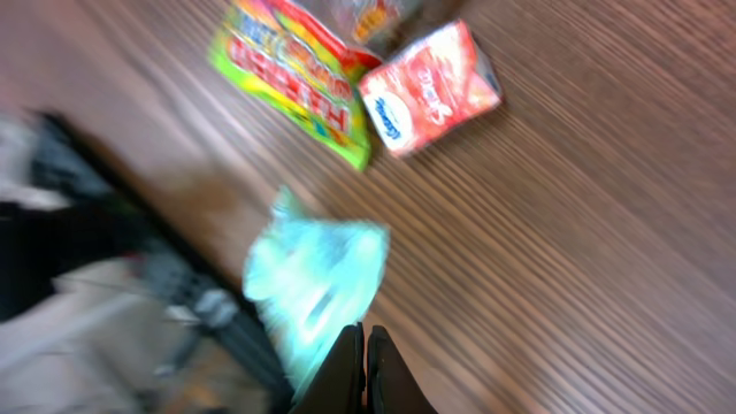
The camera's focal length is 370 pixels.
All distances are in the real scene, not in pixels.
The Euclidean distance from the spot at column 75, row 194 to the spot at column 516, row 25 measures 41.6 cm.
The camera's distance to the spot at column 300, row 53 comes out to 23.4 cm.
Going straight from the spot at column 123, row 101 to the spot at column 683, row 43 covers 42.5 cm.
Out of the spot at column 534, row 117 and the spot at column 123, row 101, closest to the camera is the spot at column 534, row 117.
